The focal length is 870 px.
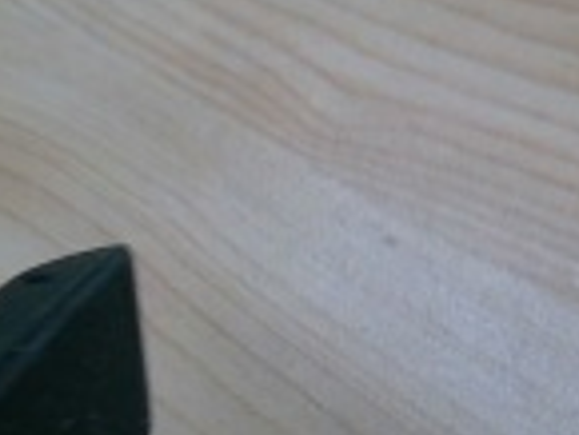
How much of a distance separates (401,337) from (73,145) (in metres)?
0.07

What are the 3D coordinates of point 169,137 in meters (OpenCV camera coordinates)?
(-0.021, -0.015, 0.168)

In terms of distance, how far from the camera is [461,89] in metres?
0.16

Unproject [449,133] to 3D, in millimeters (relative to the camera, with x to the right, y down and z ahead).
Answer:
(30, -15, 158)

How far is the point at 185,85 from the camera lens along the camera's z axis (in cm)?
17.6

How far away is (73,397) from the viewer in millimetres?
81

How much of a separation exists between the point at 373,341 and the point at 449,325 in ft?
0.04

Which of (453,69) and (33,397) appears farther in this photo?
(453,69)

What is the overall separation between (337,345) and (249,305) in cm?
1.6

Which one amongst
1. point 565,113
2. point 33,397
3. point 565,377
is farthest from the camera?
point 565,113

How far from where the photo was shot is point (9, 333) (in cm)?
7.7

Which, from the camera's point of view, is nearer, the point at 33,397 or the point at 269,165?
the point at 33,397

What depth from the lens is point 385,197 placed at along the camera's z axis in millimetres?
151

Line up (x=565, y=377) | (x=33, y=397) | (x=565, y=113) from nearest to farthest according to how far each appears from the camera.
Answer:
(x=33, y=397), (x=565, y=377), (x=565, y=113)

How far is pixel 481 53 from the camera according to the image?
0.17 metres

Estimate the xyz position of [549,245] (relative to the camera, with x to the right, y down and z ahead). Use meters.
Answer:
(0.043, 0.005, 0.140)

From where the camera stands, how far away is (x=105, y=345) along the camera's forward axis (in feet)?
0.29

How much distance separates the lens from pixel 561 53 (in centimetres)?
16.6

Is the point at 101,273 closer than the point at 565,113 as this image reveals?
Yes

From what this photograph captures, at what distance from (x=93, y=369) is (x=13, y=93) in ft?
0.36

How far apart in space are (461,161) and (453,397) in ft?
0.15

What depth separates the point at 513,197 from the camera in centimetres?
14.7

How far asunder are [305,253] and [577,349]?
4.7cm
